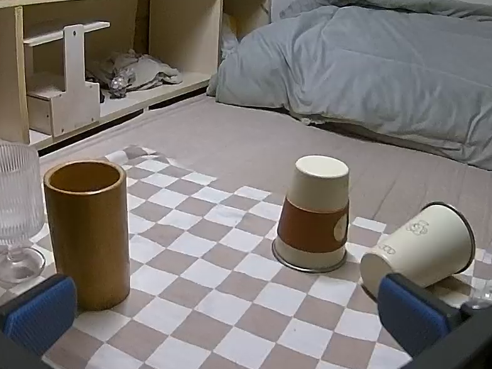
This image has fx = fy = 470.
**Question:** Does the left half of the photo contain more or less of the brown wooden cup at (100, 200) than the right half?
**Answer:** More

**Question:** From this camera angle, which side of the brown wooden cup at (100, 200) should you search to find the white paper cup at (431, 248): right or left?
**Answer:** Right

